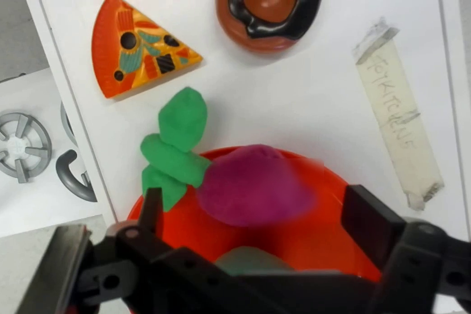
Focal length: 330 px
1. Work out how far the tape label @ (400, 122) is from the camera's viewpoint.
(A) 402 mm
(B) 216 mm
B
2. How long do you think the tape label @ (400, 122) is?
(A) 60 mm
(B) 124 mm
B
